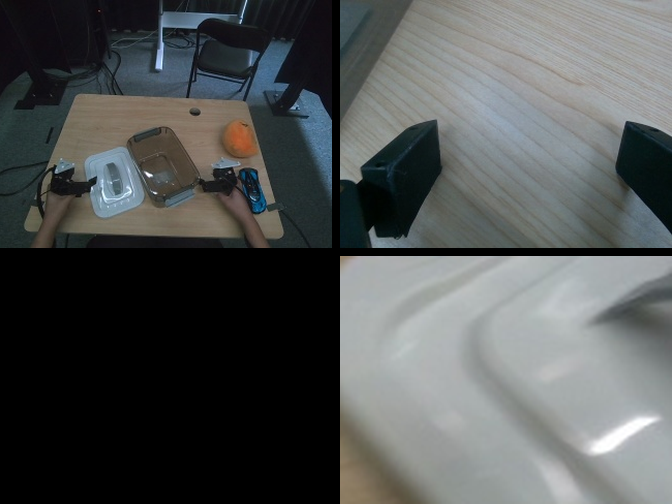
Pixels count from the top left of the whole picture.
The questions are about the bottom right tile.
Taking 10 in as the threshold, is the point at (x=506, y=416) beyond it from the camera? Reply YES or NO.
NO
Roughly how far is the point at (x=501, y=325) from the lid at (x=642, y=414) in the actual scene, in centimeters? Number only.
4.5
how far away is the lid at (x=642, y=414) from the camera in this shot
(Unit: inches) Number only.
5.8
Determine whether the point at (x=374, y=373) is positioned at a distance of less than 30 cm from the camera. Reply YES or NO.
YES
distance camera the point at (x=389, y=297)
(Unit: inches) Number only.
5.9
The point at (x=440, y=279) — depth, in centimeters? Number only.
16.1
